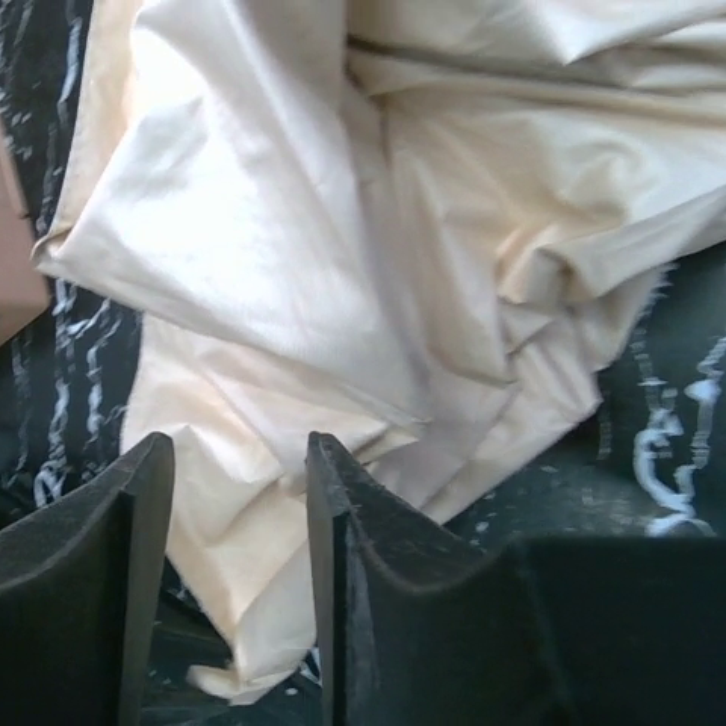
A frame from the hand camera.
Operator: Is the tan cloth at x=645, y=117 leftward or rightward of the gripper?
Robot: Easy: right.
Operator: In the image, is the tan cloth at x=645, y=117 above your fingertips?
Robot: Yes.
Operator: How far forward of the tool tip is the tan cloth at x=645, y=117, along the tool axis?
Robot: Something like 7.2cm.
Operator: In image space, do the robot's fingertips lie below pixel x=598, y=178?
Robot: Yes.
